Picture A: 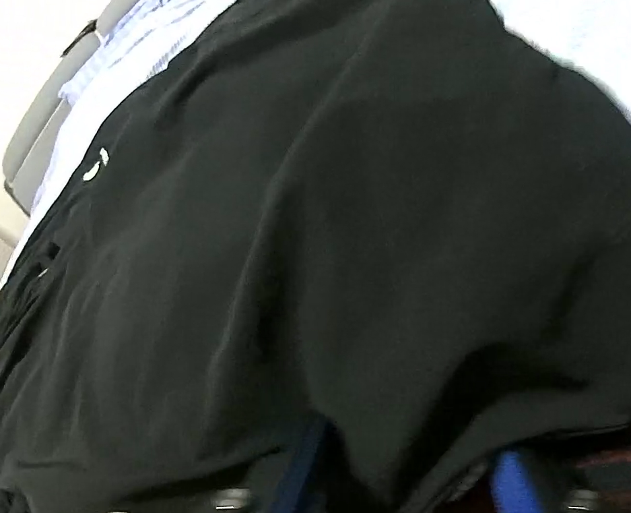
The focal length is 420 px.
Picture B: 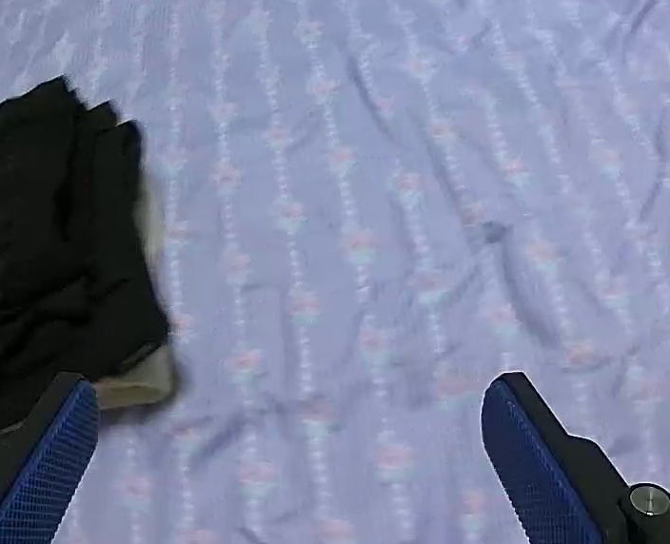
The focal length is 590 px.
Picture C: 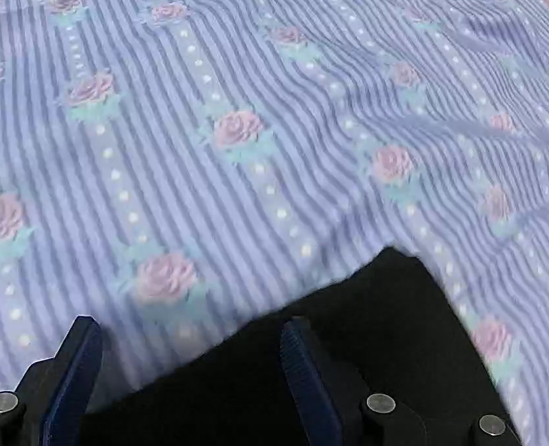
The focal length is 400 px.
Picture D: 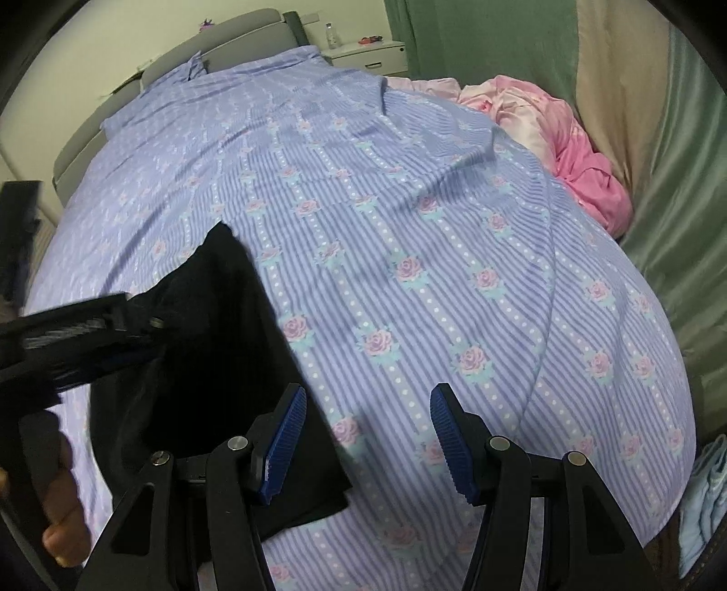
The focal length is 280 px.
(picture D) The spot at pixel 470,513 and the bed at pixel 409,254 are 194 mm apart.
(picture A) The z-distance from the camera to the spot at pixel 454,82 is 114 mm.
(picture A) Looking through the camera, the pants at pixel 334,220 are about 112 mm away.
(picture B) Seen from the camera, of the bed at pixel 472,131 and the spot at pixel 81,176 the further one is the bed at pixel 472,131.
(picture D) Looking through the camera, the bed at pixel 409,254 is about 218 mm away.
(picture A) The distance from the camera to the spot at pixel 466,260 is 90 mm.
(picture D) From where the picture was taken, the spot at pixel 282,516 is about 138 mm away.
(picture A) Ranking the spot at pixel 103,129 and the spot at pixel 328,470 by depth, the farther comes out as the spot at pixel 103,129.
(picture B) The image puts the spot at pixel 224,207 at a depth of 503 mm.
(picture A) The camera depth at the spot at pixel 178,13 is 1284 mm.
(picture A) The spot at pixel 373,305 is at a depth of 101 mm.
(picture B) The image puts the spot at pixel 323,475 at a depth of 398 mm.
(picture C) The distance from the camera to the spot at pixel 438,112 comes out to 187 mm.
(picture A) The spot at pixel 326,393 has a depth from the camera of 101 mm.
